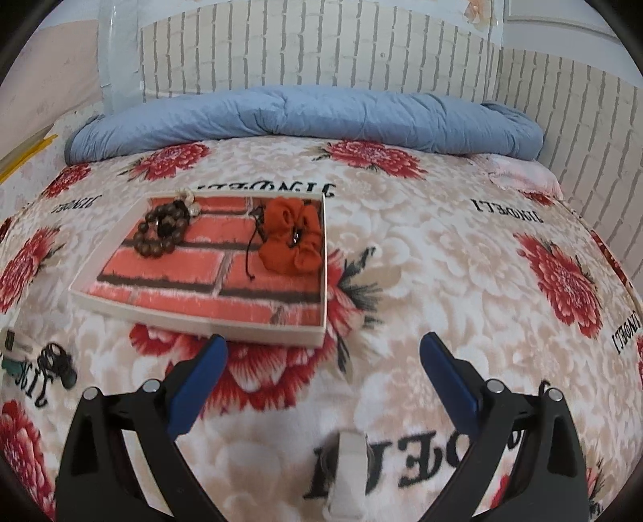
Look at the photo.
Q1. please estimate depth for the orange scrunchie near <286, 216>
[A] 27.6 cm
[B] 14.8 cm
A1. A

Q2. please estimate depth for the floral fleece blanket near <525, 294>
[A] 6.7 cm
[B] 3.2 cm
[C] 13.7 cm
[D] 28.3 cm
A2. D

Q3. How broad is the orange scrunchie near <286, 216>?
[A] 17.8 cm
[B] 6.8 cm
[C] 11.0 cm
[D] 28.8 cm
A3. B

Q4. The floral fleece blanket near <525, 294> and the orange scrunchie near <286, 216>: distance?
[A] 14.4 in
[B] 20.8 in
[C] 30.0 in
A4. A

